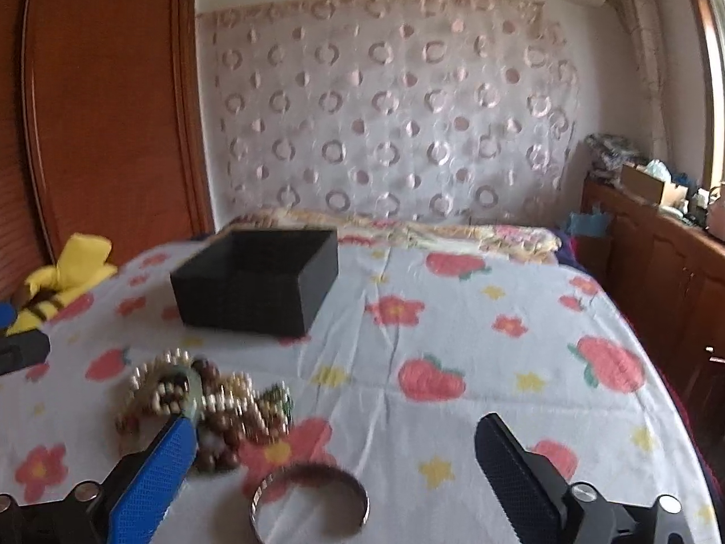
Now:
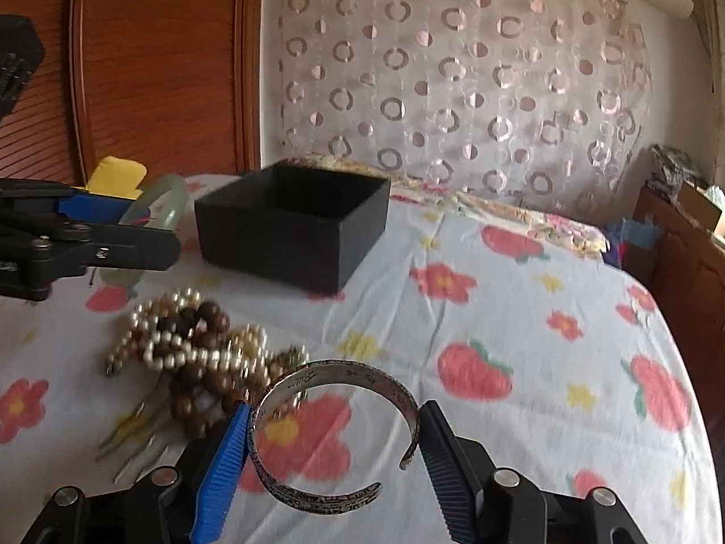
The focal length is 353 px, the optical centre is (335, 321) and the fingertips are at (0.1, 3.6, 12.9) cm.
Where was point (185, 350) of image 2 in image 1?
[187, 398]
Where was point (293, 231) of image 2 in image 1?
[258, 290]
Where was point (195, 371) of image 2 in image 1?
[198, 414]
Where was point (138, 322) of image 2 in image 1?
[138, 383]
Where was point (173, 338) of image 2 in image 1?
[175, 389]
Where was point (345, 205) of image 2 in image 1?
[299, 260]
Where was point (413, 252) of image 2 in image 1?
[365, 289]
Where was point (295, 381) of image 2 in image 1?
[281, 412]
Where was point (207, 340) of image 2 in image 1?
[203, 388]
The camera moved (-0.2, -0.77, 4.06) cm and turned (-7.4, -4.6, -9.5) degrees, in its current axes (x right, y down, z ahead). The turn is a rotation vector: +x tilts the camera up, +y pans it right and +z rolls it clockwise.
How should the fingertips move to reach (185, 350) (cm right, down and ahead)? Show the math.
Same point in image 1: (187, 398)
Lens distortion: too large to triangulate
Depth by eye ~ 16.3 cm
Right of the camera ~ -7.4 cm
Down from the camera ~ 1.5 cm
From the fingertips = (right, down, depth) - fingertips = (-7.4, 1.5, 16.3) - (0.1, 3.6, 12.9) = (-7.5, -2.1, 3.4) cm
Between the fingers? no
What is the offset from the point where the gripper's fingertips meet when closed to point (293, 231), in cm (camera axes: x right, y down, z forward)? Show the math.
Same point in image 1: (258, 290)
Lens distortion: small
Corrected for the turn = (258, 290) rotated by (7.4, 4.6, 9.5) degrees = (296, 234)
Disparity in x = 296 - 293 = 3 px, too small to triangulate
Depth by eye ~ 23.2 cm
Right of the camera = (x - centre x) * depth / focal length = (293 - 335) * 23.2 / 353 = -2.8 cm
Down from the camera = (y - centre y) * depth / focal length = (231 - 321) * 23.2 / 353 = -5.9 cm
From the fingertips = (right, down, depth) - fingertips = (-2.8, -5.9, 23.2) - (0.1, 3.6, 12.9) = (-2.9, -9.5, 10.3) cm
Between the fingers? no
